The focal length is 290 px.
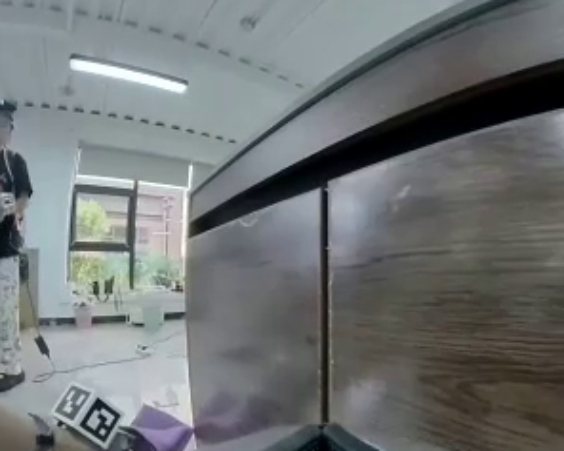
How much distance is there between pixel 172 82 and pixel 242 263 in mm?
3192

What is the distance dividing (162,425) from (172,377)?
1.417m

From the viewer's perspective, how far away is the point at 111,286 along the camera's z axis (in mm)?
3981

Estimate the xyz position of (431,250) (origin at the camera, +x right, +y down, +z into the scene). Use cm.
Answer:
(8.5, 1.2, 15.2)

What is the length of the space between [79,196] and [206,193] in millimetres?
4590

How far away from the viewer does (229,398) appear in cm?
35.7

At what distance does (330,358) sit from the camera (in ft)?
0.683

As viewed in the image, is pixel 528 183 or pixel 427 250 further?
pixel 427 250

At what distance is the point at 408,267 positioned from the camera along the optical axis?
16.3cm

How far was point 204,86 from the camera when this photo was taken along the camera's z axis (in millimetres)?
3612

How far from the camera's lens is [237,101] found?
3.949 m

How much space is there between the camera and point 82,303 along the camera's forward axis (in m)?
3.317

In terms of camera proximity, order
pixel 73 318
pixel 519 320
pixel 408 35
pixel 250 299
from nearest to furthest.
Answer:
1. pixel 519 320
2. pixel 408 35
3. pixel 250 299
4. pixel 73 318

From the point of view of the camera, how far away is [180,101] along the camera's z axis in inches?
154.14

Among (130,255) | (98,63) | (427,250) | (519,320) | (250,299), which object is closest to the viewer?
(519,320)

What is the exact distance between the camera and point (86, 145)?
4112mm

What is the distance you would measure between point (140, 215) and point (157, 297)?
1317mm

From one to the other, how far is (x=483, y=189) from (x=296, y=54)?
11.109ft

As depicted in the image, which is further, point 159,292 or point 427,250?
point 159,292

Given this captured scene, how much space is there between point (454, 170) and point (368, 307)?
10.4 centimetres

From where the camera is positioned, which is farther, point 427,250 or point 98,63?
point 98,63

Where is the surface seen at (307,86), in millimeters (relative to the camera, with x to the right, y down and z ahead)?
(285, -1740, 3533)

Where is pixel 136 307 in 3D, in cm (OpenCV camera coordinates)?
(-204.1, 105.9, 373.7)
